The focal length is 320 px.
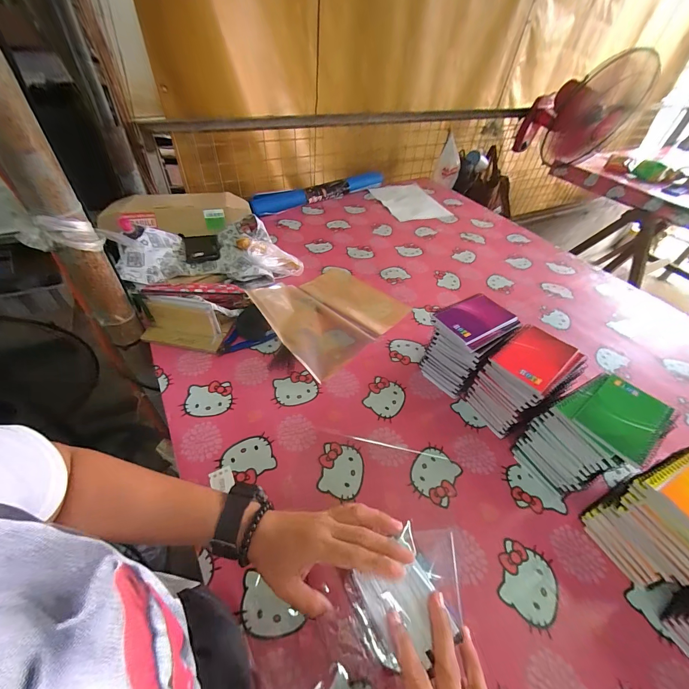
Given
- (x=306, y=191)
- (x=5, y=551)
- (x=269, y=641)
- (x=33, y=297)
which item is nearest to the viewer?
(x=5, y=551)

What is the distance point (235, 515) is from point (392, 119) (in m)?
1.435

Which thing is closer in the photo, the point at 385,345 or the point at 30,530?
the point at 30,530

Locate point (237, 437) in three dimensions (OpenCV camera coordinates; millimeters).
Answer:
(-175, 153, 519)

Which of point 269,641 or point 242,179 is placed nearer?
point 269,641

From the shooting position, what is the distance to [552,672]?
0.351 metres

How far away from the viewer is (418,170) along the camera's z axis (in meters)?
1.491

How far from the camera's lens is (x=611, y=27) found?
181.0 centimetres

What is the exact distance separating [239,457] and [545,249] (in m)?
1.083

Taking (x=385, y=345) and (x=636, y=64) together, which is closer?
(x=385, y=345)

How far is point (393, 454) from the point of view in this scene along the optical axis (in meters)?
0.515

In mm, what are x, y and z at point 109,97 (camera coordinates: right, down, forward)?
(-621, -653, 837)

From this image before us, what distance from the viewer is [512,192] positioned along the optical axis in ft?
6.072

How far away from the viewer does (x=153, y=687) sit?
18.2cm

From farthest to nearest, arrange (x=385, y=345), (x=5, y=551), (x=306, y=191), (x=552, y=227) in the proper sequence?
1. (x=552, y=227)
2. (x=306, y=191)
3. (x=385, y=345)
4. (x=5, y=551)

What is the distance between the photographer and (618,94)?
4.194 feet

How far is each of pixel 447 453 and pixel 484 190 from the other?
1.576 metres

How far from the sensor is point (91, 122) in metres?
0.914

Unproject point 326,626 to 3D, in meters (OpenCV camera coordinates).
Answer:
(-0.020, 0.324, 0.365)

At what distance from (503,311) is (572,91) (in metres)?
1.404

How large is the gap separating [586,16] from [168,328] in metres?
2.519

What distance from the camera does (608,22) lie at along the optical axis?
1779 millimetres

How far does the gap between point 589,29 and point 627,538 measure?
2491 mm
